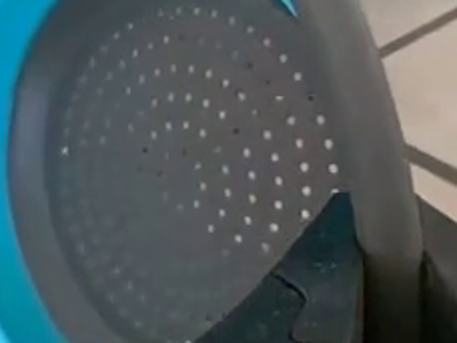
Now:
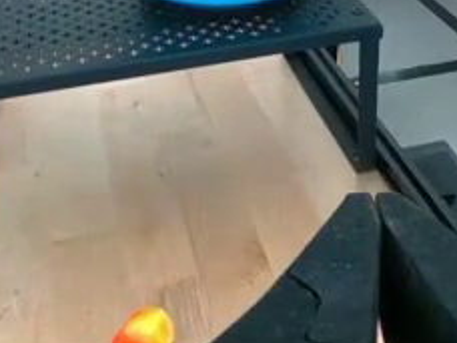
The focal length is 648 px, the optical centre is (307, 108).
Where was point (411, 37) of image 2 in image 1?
hidden
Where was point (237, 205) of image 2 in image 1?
out of view
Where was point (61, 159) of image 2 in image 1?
out of view
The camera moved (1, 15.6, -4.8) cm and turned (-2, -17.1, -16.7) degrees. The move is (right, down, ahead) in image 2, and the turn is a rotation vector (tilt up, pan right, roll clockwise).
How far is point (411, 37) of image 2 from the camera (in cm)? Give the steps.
Same point in image 1: hidden, so can't triangulate
Depth by eye ≈ 261.2 cm
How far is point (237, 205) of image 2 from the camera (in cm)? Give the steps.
Same point in image 1: out of view, so can't triangulate
Depth by eye ≈ 50.0 cm
